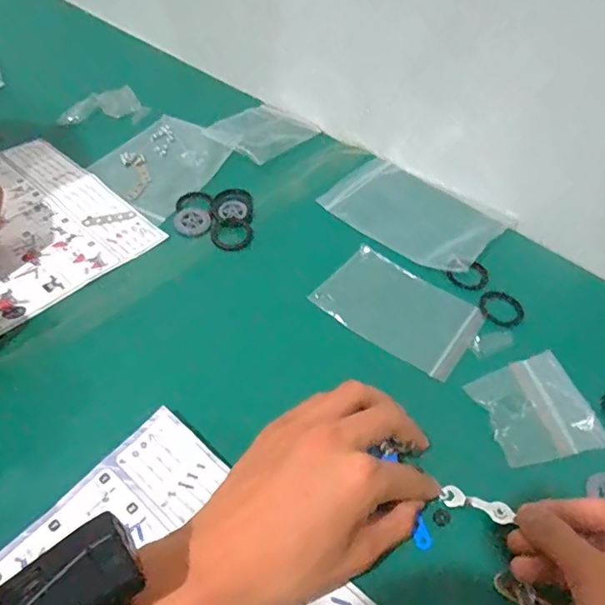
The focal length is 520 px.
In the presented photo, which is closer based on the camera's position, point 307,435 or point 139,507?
point 307,435

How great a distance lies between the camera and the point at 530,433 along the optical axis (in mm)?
353

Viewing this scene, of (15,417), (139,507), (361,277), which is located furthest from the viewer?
(361,277)

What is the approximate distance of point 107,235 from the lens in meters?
0.480

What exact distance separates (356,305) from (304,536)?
0.710 ft

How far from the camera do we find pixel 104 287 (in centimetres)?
44.0

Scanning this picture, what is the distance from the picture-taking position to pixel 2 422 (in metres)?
0.374

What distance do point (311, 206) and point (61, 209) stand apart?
24.1 centimetres

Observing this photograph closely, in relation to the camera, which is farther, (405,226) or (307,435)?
(405,226)

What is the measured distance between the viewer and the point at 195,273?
1.501ft

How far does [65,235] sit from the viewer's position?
475 mm

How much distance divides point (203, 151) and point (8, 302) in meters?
0.265

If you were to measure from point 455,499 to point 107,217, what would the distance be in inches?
15.41

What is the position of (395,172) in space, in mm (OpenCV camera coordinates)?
(100, -139, 554)

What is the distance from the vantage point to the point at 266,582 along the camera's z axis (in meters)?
0.252

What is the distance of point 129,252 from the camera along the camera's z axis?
0.470 metres

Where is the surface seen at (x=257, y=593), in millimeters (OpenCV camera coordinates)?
(-22, 141, 250)

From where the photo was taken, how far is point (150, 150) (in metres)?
0.575

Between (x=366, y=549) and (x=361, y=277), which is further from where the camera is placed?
(x=361, y=277)

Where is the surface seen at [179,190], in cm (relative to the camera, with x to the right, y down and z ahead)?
(-12.7, -11.6, 53.3)

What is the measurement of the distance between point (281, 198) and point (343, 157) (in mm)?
108

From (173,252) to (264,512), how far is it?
27.4 cm

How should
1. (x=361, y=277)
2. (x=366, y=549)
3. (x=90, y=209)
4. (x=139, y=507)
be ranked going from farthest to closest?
(x=90, y=209) > (x=361, y=277) > (x=139, y=507) > (x=366, y=549)
